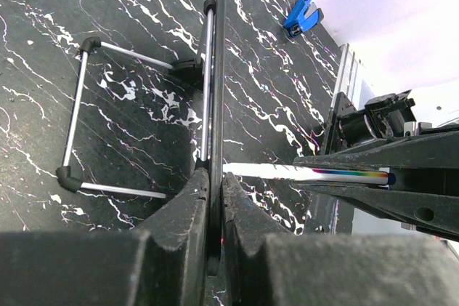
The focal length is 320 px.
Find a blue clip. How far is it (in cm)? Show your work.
Position in the image: (305, 16)
Edge pixels: (295, 4), (311, 27)
Span in the image = √((311 - 295)² + (27 - 4)²) = 28 px
Actual span ≈ 6.0 cm
Depth = focal length × actual span / span in the image = 320 × 6.0 / 28 = 68.6 cm
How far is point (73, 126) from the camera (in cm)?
29.2
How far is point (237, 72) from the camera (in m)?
0.48
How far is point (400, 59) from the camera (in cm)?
77.8
